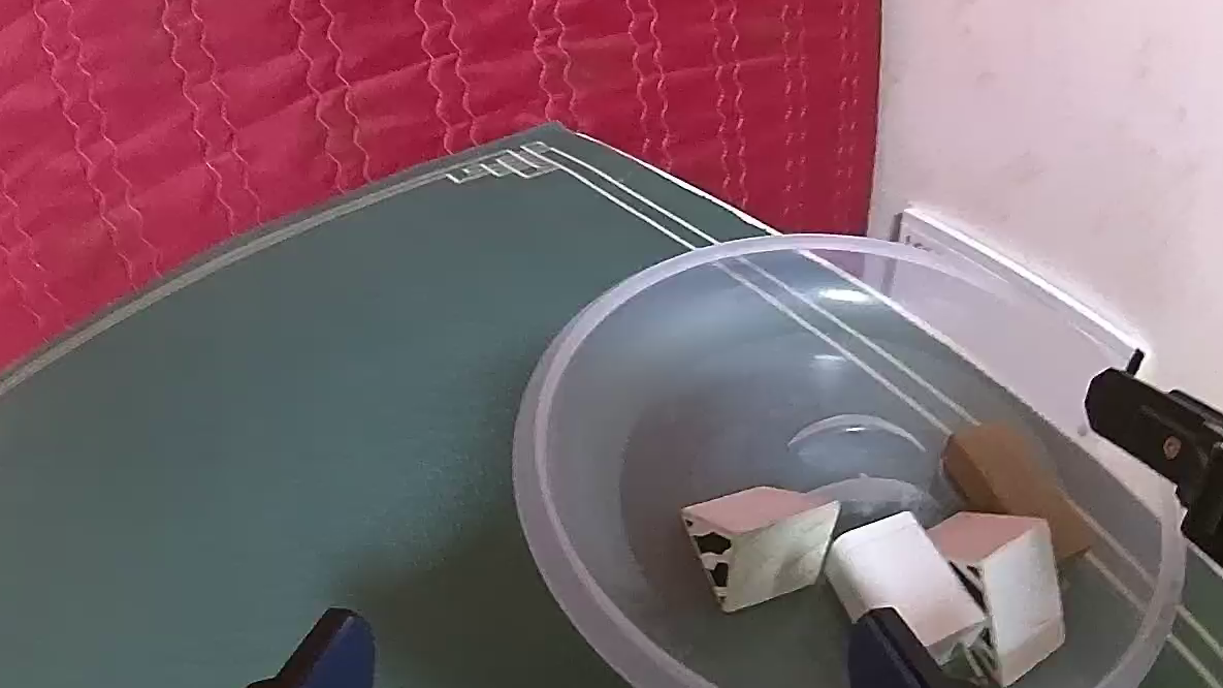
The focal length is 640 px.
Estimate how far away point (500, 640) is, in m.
0.178
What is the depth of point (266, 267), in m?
0.367
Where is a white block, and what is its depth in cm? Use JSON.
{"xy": [896, 572], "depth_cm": 15.7}
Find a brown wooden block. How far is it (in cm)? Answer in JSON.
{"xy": [1009, 479], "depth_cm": 18.0}
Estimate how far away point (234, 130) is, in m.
0.392
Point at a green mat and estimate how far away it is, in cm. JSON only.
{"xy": [220, 495], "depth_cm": 22.7}
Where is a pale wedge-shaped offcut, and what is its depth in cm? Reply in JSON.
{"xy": [762, 546], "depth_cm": 16.1}
